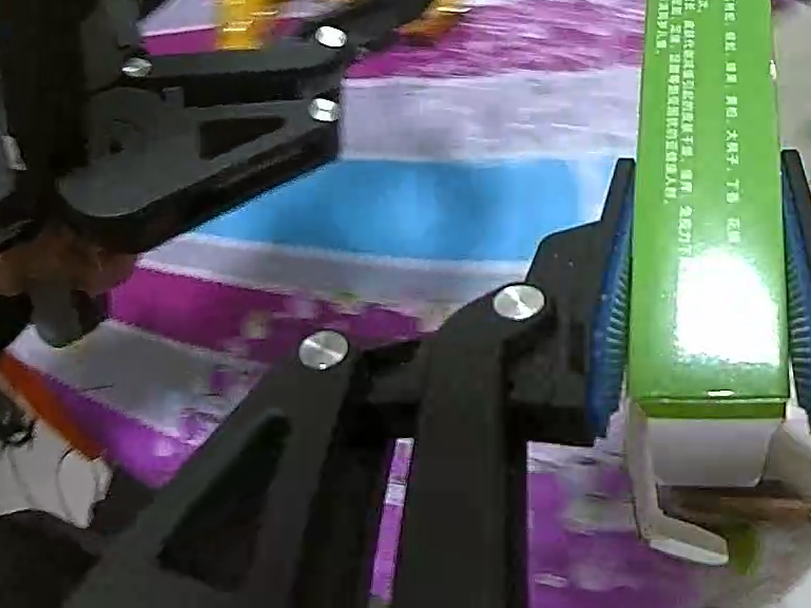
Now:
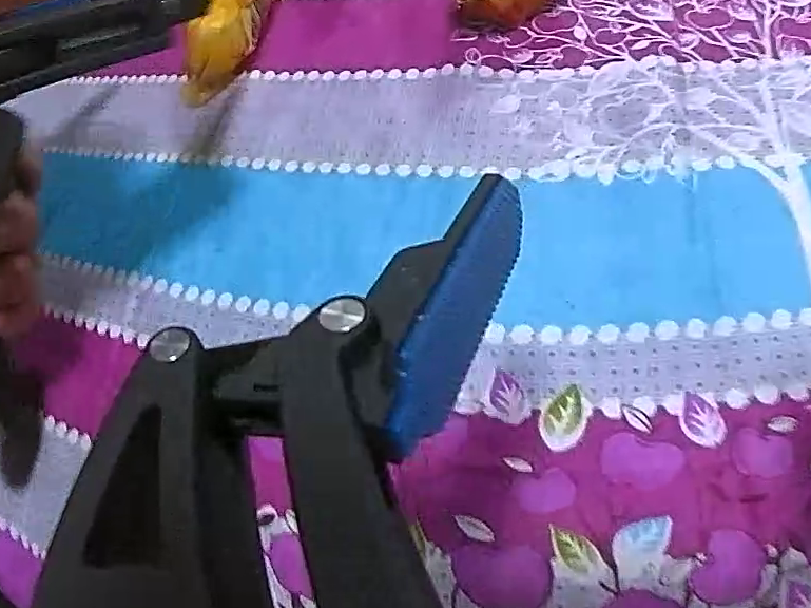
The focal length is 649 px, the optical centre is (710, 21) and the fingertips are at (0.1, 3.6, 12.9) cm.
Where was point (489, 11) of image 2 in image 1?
[413, 30]
